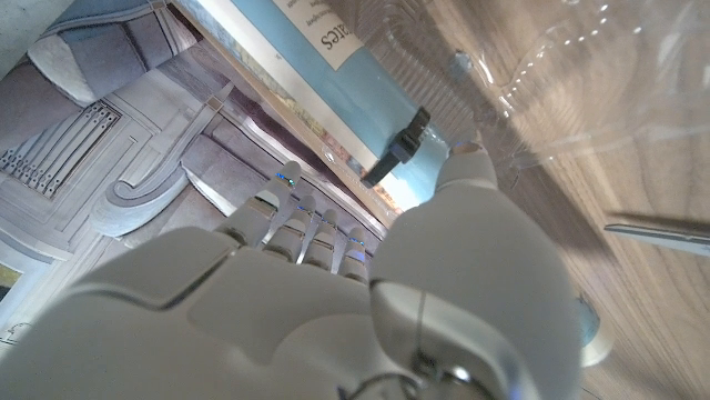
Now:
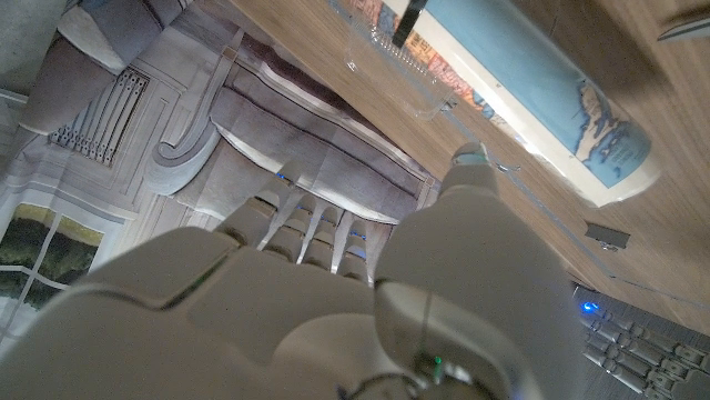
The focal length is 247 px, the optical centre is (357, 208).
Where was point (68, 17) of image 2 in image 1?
[43, 43]
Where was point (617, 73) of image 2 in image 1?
[570, 234]
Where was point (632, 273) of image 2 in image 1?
[587, 380]
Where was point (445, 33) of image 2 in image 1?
[408, 194]
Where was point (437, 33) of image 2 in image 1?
[401, 192]
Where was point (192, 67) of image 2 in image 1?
[172, 110]
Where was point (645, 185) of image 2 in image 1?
[595, 359]
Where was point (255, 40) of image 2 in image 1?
[244, 95]
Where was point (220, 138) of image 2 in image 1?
[187, 183]
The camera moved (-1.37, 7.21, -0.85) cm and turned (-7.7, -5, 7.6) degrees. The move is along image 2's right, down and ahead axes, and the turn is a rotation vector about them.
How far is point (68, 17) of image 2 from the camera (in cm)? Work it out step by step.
Same point in image 1: (43, 43)
Lens distortion: small, but non-square pixels can throw off triangulation
Depth by eye ≈ 44.5 cm
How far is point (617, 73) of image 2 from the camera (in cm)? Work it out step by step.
Same point in image 1: (570, 234)
Lens distortion: small, but non-square pixels can throw off triangulation
Depth by eye ≈ 20.9 cm
